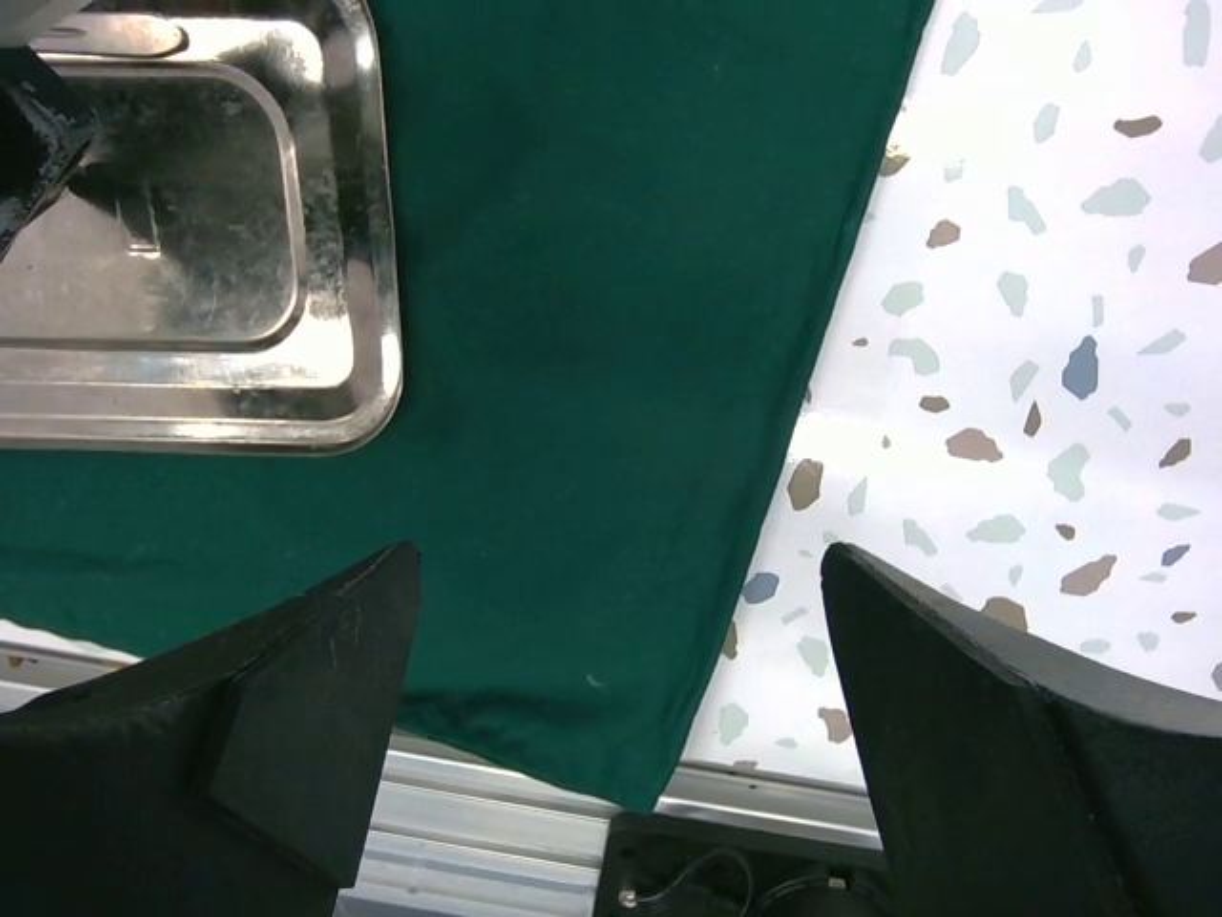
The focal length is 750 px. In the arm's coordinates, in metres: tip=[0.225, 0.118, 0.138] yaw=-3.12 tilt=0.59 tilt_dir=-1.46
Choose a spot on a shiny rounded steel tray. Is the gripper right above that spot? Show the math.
Shiny rounded steel tray: at (201, 297)
Where the gripper would land: (645, 420)
Gap right in the image ≈ -0.156 m
Gap up in the image ≈ 0.044 m
Image right, in the arm's axes = (cos(yaw), sin(yaw)) = (cos(-3.12), sin(-3.12)) = (-1.000, -0.022)
Image up, in the arm's axes = (-sin(yaw), cos(yaw)) = (0.022, -1.000)
Move = gap right × image right + gap up × image up = -0.156 × (-1.000, -0.022) + 0.044 × (0.022, -1.000) = (0.157, -0.041) m
Goal = tip + move = (0.225, 0.118) + (0.157, -0.041) = (0.382, 0.077) m
Distance to move = √(0.157² + (-0.041)²) = 0.162 m
Lined up (within 0.02 m)? 0.162 ≥ 0.02, so no
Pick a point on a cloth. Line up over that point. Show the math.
Cloth: at (634, 180)
Where the gripper would land: (645, 420)
Gap right in the image ≈ -0.004 m
Gap up in the image ≈ 0.081 m
Image right, in the arm's axes = (cos(yaw), sin(yaw)) = (cos(-3.12), sin(-3.12)) = (-1.000, -0.022)
Image up, in the arm's axes = (-sin(yaw), cos(yaw)) = (0.022, -1.000)
Move = gap right × image right + gap up × image up = -0.004 × (-1.000, -0.022) + 0.081 × (0.022, -1.000) = (0.006, -0.081) m
Goal = tip + move = (0.225, 0.118) + (0.006, -0.081) = (0.231, 0.037) m
Distance to move = √(0.006² + (-0.081)²) = 0.081 m
Lined up to begin with (within 0.02 m)? 0.081 ≥ 0.02, so no
